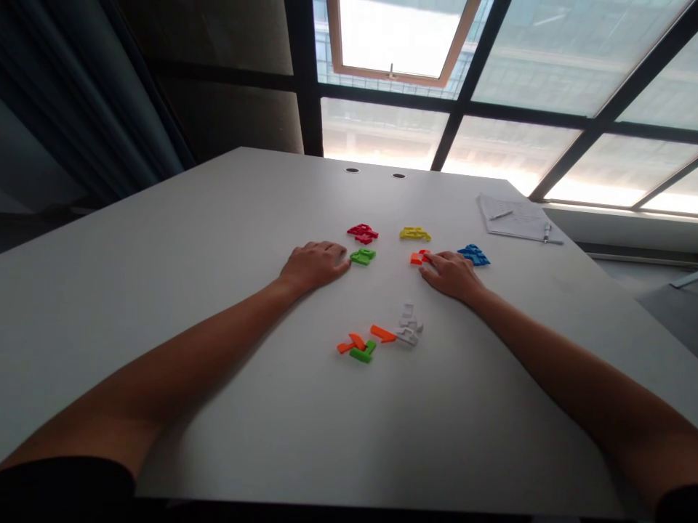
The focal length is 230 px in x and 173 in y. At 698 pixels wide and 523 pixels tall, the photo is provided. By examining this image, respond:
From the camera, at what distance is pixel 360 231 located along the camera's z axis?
563 millimetres

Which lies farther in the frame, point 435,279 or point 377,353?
point 435,279

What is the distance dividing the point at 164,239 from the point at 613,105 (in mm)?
2436

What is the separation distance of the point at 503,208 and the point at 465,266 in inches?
20.12

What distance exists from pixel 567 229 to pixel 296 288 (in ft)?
7.54

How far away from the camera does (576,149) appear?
129.8 cm

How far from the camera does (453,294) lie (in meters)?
0.39

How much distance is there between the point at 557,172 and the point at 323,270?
6.437 ft

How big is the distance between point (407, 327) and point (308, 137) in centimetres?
163.9

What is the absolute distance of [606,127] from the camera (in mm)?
1138

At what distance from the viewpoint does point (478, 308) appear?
1.189 ft

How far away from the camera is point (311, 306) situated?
0.38 meters

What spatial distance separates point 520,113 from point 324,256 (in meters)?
1.65

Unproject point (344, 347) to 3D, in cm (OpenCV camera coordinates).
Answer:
(-0.5, 16.5, 32.9)

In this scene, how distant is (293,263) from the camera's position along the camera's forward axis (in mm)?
430

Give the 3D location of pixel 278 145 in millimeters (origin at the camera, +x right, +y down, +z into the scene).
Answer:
(-433, -963, 1487)

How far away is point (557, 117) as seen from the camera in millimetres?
1169

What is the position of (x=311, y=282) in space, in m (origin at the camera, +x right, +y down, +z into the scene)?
(-0.063, 0.050, 0.404)

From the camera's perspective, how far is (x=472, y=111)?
1.17 metres
